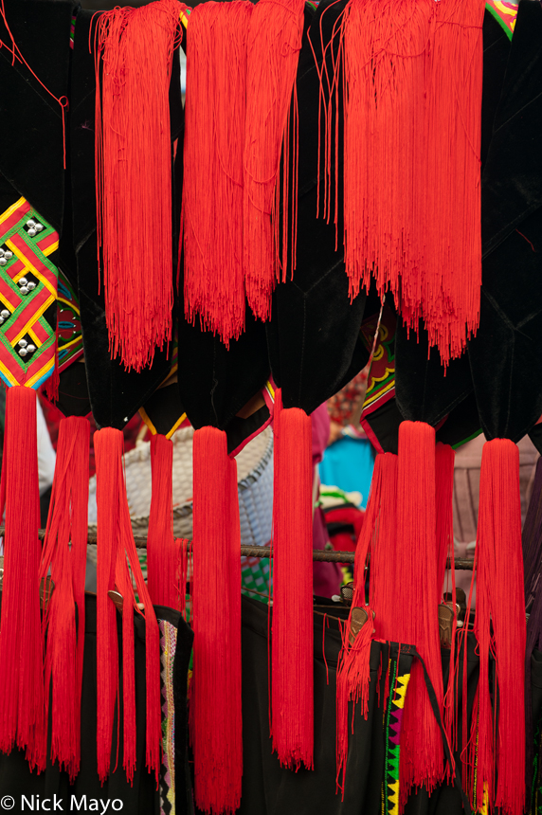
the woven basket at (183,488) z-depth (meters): 1.43
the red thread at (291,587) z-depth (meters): 0.95
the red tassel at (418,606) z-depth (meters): 0.94
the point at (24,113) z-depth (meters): 0.98
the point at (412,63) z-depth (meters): 0.92
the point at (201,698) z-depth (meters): 0.97
